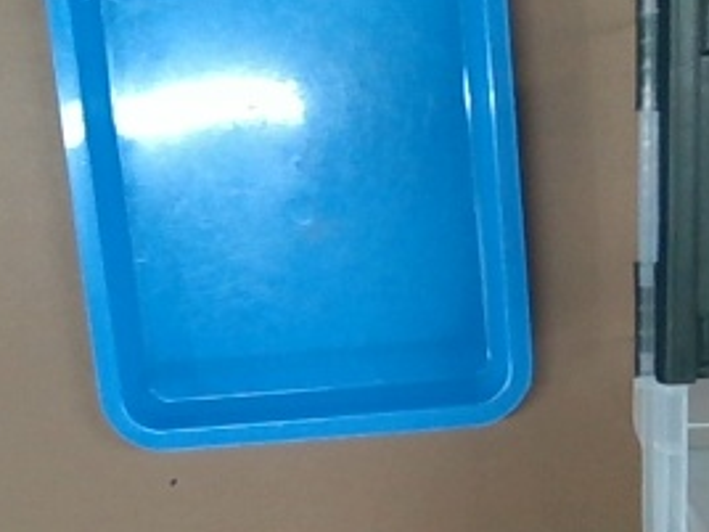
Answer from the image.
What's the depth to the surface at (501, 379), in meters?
0.619
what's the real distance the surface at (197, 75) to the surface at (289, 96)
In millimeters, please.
57
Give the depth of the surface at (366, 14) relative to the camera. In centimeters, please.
62.3
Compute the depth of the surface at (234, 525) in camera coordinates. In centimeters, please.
66.1
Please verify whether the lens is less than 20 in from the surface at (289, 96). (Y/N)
N.
